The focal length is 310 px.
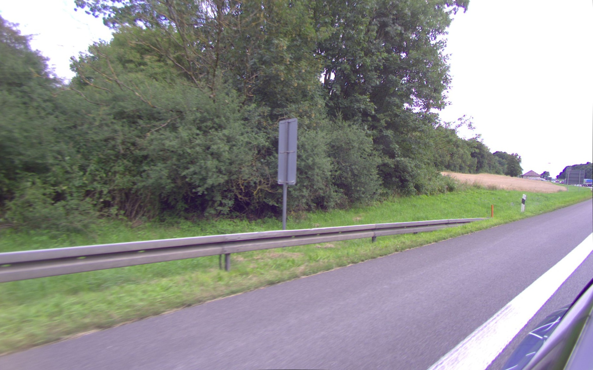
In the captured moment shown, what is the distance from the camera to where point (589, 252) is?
267 inches

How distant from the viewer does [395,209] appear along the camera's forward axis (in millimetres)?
13913

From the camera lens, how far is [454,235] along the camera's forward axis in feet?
27.9

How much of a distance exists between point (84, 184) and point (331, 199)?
318 inches

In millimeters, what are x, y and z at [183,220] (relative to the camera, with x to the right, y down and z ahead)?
(-3183, 1095, 8927)

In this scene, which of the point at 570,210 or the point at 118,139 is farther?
the point at 570,210

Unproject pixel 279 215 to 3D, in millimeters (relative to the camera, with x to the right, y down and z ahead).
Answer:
(-441, 1143, 10736)

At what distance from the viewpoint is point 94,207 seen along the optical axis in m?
8.41

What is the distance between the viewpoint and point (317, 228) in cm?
987

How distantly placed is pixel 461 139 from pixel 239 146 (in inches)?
971

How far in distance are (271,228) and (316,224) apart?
174 cm

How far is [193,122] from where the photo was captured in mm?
8765

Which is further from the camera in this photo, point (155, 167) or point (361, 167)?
point (361, 167)

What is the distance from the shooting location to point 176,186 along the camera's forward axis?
28.4 feet

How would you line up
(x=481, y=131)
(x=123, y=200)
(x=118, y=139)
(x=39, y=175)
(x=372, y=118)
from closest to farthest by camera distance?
(x=39, y=175) < (x=118, y=139) < (x=123, y=200) < (x=372, y=118) < (x=481, y=131)

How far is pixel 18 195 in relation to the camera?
6.83 metres

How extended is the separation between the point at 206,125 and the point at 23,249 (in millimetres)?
4741

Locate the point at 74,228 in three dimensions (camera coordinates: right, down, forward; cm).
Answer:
(-489, 101, 688)

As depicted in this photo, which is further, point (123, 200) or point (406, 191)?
point (406, 191)

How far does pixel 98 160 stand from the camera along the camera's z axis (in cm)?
828

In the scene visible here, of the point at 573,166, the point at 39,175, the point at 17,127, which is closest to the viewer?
the point at 17,127

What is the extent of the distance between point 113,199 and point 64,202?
129 cm

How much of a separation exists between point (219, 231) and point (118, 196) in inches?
123
